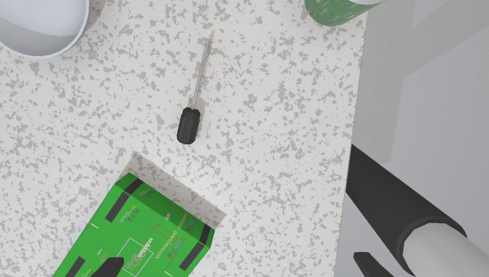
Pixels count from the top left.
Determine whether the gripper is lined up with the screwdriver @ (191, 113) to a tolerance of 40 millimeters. Nope.
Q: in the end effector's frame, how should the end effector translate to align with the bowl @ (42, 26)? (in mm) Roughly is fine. 232 millimeters to the left, then 135 millimeters up.
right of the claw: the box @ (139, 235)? Nope.
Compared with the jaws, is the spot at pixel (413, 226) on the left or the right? Right.
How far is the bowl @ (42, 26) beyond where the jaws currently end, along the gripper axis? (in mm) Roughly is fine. 268 millimeters.
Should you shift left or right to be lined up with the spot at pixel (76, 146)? Left.
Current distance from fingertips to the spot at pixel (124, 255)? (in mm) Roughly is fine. 302 millimeters.
